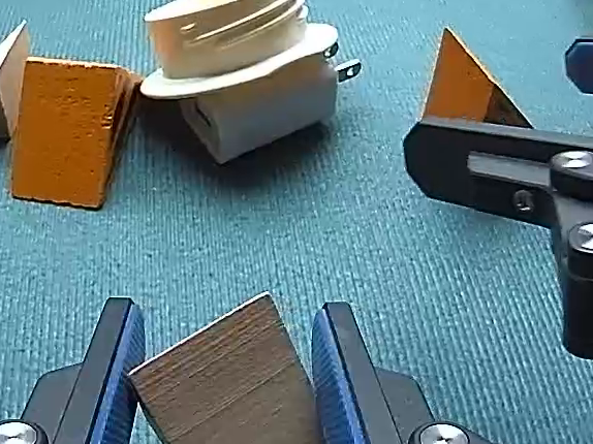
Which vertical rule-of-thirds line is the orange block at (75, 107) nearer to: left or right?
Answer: Left
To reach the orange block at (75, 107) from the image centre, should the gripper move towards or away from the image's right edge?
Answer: Away from
